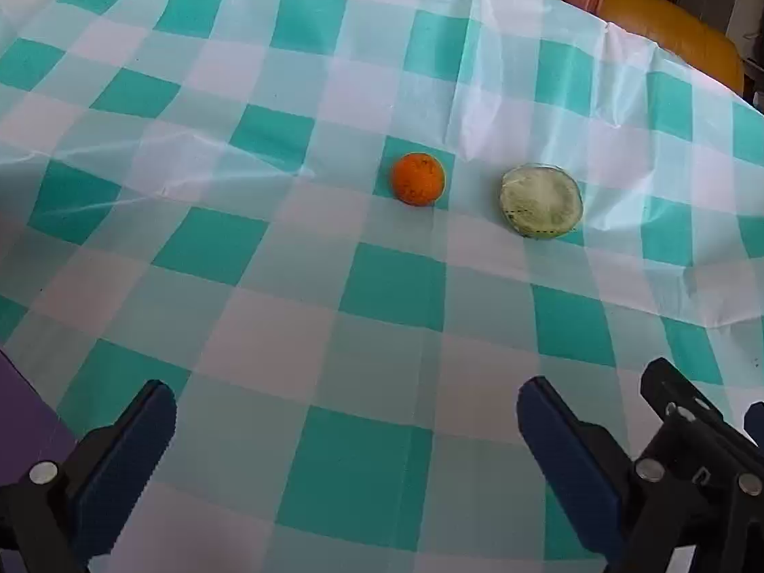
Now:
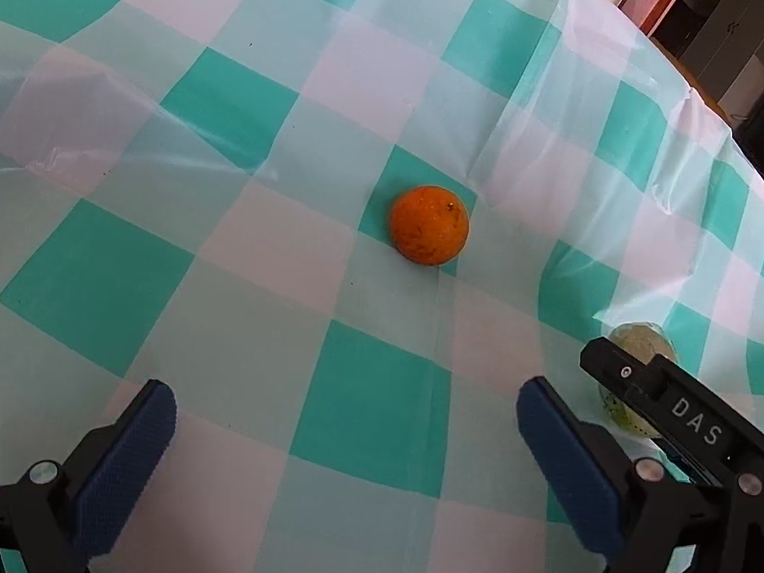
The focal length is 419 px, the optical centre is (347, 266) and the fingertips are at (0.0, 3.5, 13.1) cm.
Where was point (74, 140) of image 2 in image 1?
[178, 175]
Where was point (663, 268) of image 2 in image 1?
[626, 170]
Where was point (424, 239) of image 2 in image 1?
[413, 186]
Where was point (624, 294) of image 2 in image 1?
[596, 200]
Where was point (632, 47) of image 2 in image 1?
[542, 11]
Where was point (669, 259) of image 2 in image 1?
[629, 162]
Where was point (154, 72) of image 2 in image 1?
[219, 125]
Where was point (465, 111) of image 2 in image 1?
[429, 99]
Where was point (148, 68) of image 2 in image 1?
[215, 124]
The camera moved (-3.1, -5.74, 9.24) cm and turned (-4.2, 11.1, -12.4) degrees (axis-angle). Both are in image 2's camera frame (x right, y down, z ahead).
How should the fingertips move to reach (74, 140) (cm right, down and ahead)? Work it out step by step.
Same point in image 1: (178, 175)
Lens distortion: too large to triangulate
Depth by eye ≈ 14.4 cm
Right of the camera ≈ -11.6 cm
Down from the camera ≈ -5.3 cm
From the fingertips = (right, down, depth) − fingertips = (-11.6, -5.3, 14.4) − (0.0, 3.5, 13.1) = (-11.6, -8.8, 1.3) cm
Between the fingers? no
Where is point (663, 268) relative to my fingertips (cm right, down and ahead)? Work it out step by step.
Same point in image 1: (626, 170)
Lens distortion: too large to triangulate
Depth by eye ≈ 22.7 cm
Right of the camera ≈ 21.6 cm
Down from the camera ≈ 0.1 cm
From the fingertips = (right, down, depth) − fingertips = (21.6, 0.1, 22.7) − (0.0, 3.5, 13.1) = (21.6, -3.4, 9.6) cm
Between the fingers? no
